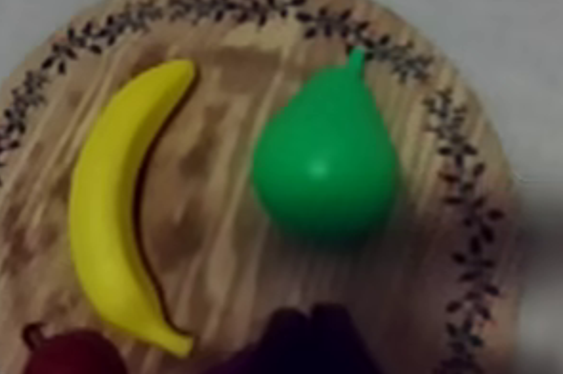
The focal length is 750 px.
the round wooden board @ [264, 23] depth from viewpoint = 380 mm
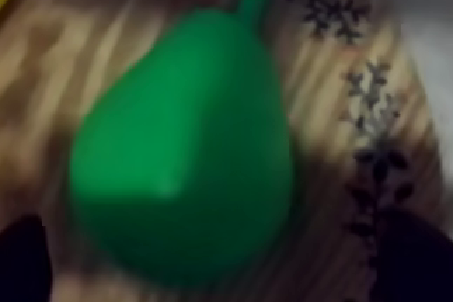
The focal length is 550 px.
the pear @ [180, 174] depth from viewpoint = 135 mm
